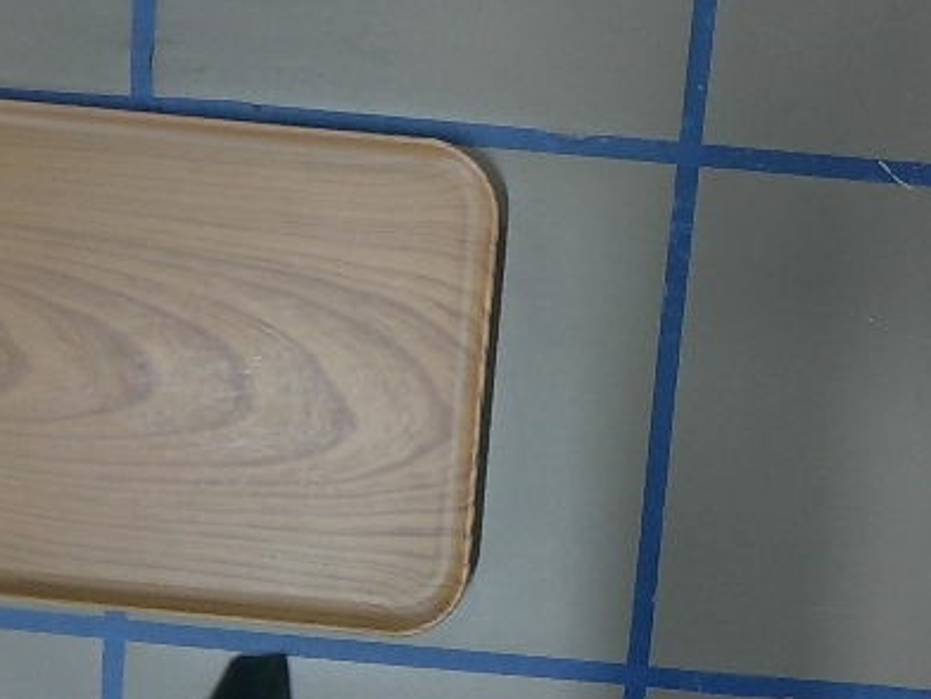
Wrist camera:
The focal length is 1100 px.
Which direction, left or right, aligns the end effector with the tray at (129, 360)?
left
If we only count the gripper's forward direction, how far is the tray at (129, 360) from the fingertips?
0.336 m
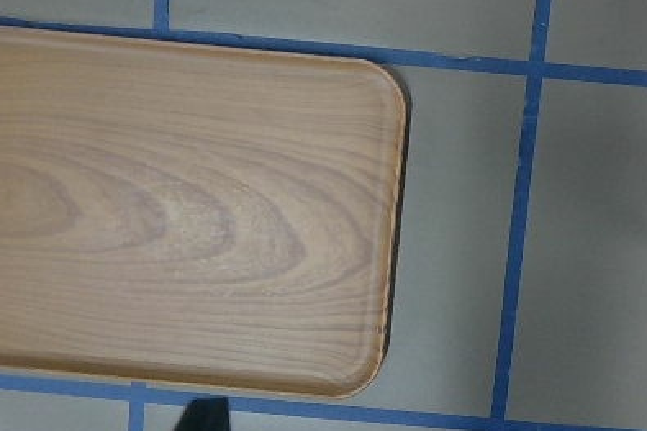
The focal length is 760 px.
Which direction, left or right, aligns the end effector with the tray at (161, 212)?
left
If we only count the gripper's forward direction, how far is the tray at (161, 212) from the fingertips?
0.338 m
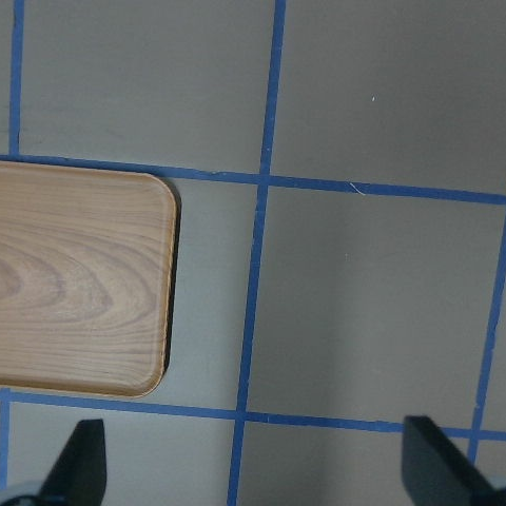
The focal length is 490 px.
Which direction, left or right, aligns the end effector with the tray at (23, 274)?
left
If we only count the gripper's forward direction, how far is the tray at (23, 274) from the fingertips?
0.327 m
